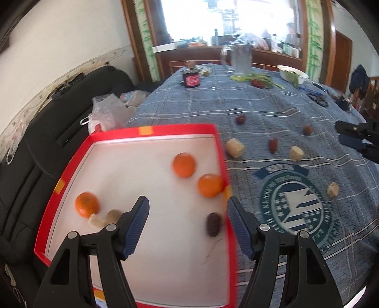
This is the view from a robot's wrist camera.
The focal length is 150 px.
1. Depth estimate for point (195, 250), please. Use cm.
13.4 cm
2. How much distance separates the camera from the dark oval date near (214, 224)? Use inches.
5.5 in
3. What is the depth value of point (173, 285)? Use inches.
4.2 in
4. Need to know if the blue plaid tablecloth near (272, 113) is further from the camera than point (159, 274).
yes
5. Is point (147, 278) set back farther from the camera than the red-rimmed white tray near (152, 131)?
no
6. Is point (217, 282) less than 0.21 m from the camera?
yes
